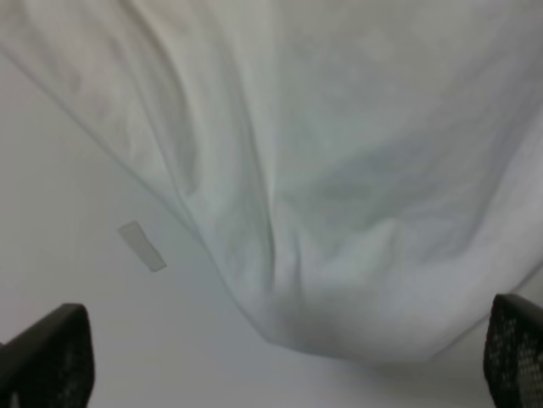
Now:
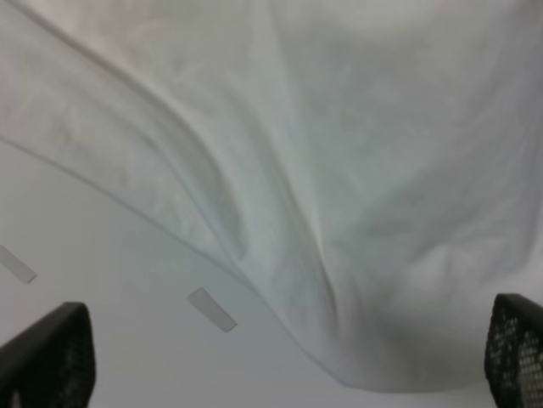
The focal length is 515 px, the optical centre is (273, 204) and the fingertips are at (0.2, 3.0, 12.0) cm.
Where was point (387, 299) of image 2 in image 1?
[326, 262]
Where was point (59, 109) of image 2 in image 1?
out of view
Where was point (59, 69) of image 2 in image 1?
out of view
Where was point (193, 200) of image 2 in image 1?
[148, 123]
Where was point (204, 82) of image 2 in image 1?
out of view
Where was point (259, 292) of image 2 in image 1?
[198, 235]
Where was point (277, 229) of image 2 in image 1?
[232, 170]
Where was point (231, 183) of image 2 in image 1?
[193, 112]
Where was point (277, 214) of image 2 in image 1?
[235, 155]
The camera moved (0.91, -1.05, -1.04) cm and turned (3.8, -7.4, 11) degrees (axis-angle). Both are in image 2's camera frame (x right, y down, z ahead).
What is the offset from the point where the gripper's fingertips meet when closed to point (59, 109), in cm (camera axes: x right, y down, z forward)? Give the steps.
Match in image 1: out of view, so can't triangulate
Estimated depth ≈ 25.5 cm
Right of the camera ≈ -10.4 cm
Down from the camera ≈ -4.7 cm
Offset = (right, down, depth) - fingertips = (-10.4, -4.7, 25.5) - (0.2, 3.0, 12.0) = (-10.6, -7.7, 13.5) cm
Would closing now pinch that exact spot? no
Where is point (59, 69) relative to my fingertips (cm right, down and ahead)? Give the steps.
Match in image 1: out of view, so can't triangulate
Estimated depth ≈ 24.4 cm
Right of the camera ≈ -10.0 cm
Down from the camera ≈ -6.3 cm
Offset = (right, down, depth) - fingertips = (-10.0, -6.3, 24.4) - (0.2, 3.0, 12.0) = (-10.2, -9.3, 12.4) cm
Would closing now pinch that exact spot? no
